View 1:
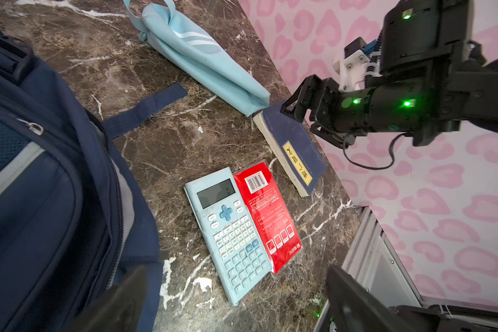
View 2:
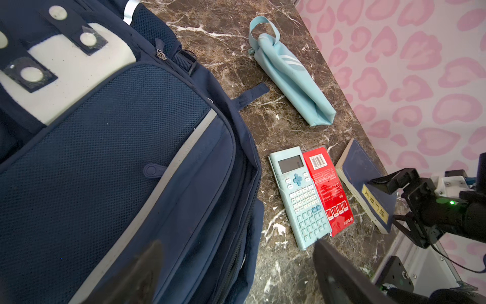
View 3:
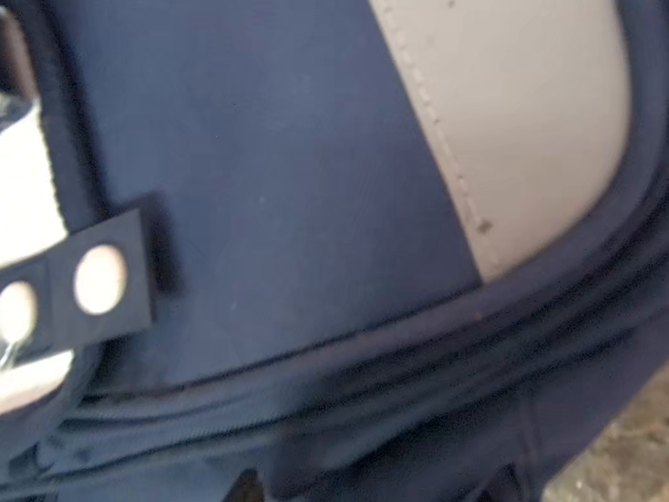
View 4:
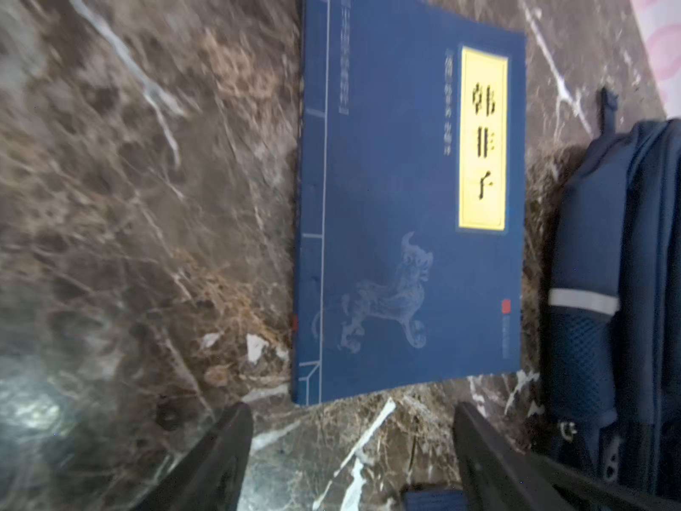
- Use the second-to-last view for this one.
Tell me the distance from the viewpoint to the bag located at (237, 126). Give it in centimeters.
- Somewhere near 9.5 cm.
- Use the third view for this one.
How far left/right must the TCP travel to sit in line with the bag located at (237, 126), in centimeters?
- It comes to 2.3 cm to the left.
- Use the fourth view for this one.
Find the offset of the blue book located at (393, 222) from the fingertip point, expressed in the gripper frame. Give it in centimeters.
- Looks like 2.3 cm to the right, 3.8 cm up and 7.1 cm forward.
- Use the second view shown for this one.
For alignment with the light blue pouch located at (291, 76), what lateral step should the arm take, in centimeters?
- It's 11.8 cm to the right.
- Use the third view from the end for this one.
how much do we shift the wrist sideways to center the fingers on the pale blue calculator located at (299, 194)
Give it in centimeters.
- Around 11.8 cm to the right.
